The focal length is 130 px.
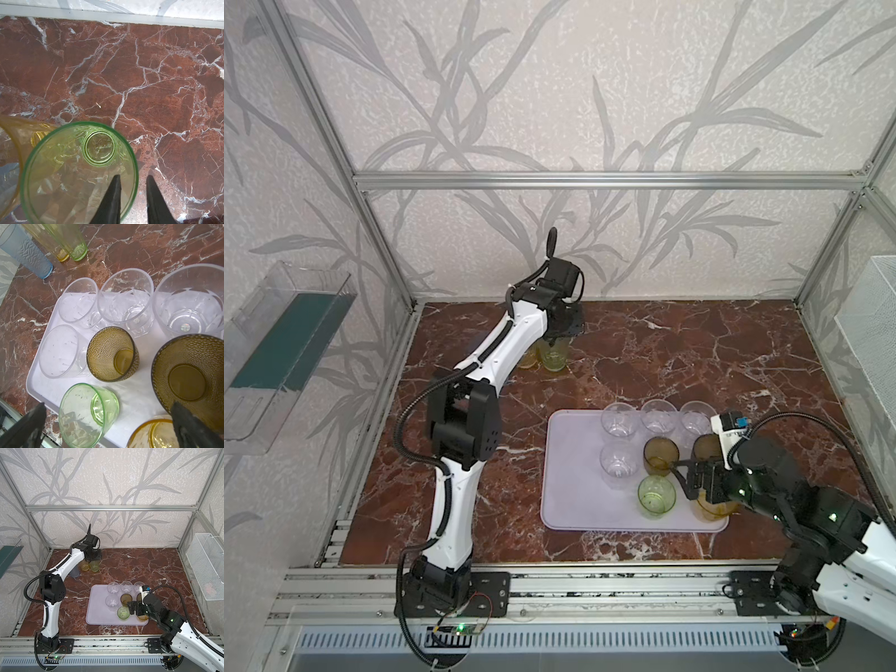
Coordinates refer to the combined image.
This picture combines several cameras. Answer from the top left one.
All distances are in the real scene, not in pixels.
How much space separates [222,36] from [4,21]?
0.442 meters

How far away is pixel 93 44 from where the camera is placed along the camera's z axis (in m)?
0.255

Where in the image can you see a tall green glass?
(73, 164)

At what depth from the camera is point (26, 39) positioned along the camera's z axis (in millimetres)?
261

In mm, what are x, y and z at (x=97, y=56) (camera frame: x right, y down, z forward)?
(-25, -100, 253)

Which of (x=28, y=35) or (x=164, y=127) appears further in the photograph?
(x=28, y=35)

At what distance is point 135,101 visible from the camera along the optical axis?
0.797 feet

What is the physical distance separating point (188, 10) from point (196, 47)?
82mm

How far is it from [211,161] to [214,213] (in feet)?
0.314

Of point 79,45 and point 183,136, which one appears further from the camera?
point 79,45

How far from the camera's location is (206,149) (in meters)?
0.229

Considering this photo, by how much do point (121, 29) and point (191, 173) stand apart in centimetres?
30.5

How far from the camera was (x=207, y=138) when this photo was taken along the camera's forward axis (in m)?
0.230

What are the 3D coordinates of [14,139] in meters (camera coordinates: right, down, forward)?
(-0.068, 0.018, 0.105)

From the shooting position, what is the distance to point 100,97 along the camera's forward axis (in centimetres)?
24.7

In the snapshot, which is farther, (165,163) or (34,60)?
(34,60)

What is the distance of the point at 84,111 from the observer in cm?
24.6

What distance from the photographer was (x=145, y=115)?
0.788 ft
